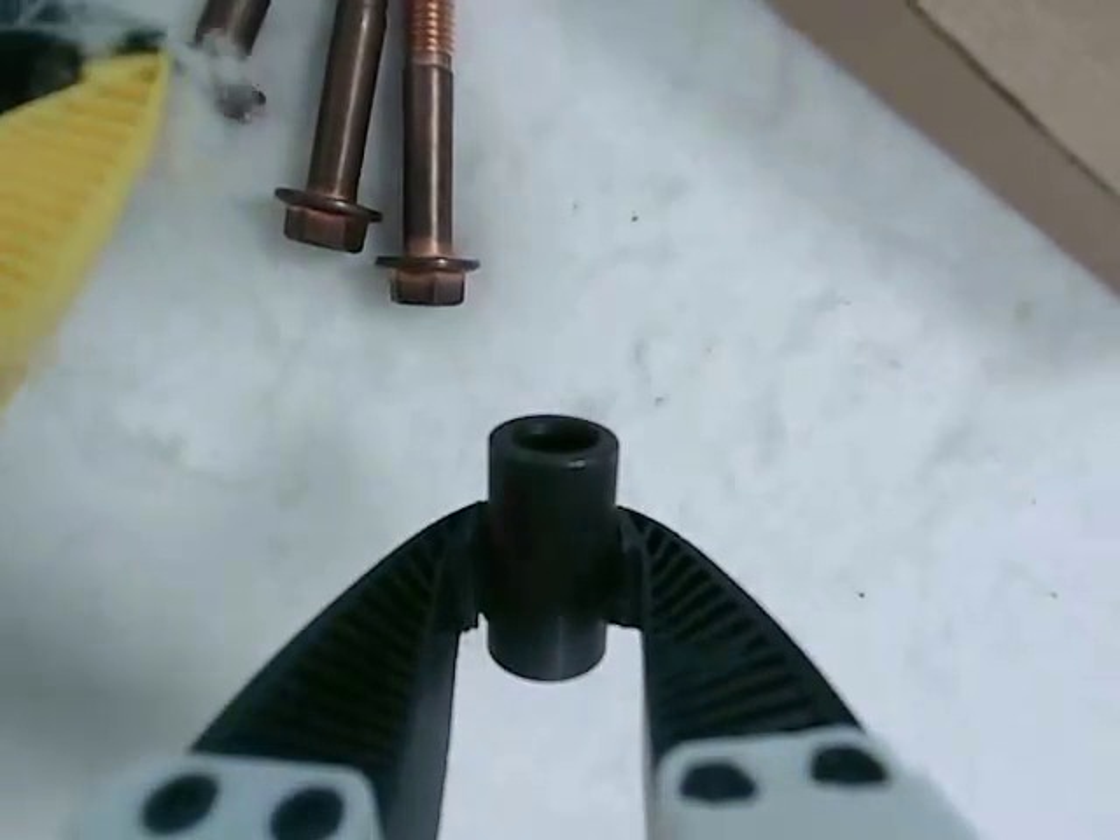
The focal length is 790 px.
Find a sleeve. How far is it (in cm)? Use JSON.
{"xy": [550, 471], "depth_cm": 11.1}
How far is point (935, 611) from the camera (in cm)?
19.7
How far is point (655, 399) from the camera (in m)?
0.178
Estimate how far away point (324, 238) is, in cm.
15.1
